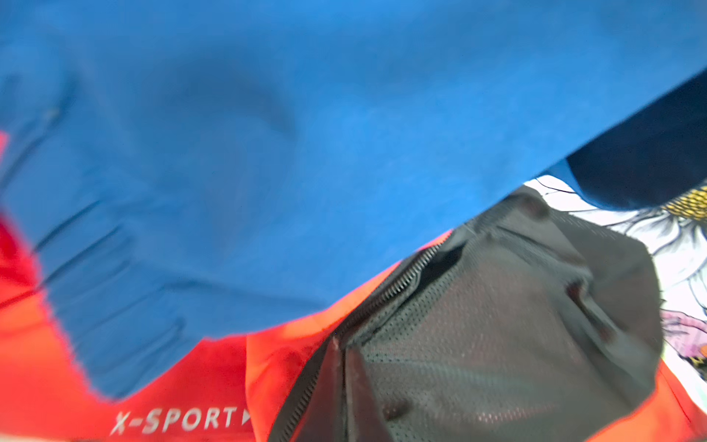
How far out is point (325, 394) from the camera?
67 mm

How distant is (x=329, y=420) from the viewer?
0.060m

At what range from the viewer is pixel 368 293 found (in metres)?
0.107

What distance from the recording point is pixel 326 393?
6.7 cm

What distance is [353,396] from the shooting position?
66 mm

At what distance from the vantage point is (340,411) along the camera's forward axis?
0.205 feet

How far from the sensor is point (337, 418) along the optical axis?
0.200ft
